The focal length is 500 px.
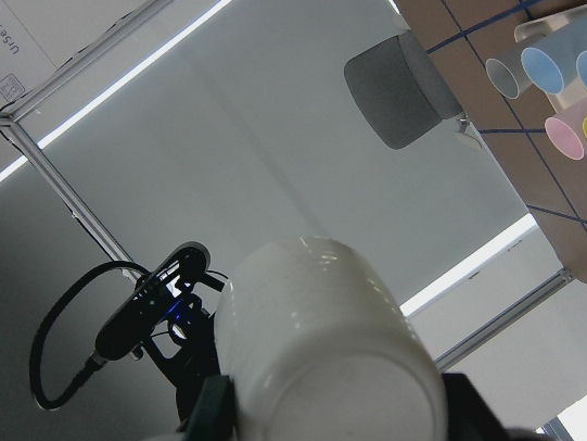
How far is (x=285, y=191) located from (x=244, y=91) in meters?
0.483

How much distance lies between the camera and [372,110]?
2.064 meters

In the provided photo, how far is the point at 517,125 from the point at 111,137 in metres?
1.753

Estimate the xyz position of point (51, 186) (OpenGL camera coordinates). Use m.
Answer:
(-0.589, 0.083, -1.234)

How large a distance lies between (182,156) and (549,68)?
1.818 metres

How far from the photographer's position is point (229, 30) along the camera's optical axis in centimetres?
218.3

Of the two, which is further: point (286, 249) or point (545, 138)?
point (545, 138)

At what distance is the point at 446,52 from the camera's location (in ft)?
3.688

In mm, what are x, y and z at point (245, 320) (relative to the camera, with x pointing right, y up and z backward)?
(-15, -31, -154)

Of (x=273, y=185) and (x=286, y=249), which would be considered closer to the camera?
(x=286, y=249)

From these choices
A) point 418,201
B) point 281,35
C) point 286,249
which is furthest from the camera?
point 418,201

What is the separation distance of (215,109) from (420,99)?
885mm

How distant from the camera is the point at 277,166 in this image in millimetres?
2306

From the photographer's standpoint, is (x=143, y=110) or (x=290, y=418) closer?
(x=290, y=418)

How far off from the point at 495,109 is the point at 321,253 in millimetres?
1050

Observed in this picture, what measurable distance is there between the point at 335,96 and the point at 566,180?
4.523ft

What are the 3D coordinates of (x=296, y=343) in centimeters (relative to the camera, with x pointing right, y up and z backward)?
(0.1, -3.1, -12.8)

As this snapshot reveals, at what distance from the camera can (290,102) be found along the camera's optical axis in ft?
7.389

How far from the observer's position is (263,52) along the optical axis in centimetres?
220.5

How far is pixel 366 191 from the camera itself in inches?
92.64

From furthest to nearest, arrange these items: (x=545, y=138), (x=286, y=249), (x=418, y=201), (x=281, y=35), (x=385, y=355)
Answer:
1. (x=418, y=201)
2. (x=281, y=35)
3. (x=545, y=138)
4. (x=286, y=249)
5. (x=385, y=355)

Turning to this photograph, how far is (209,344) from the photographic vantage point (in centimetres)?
32.2

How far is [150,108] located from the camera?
2226mm
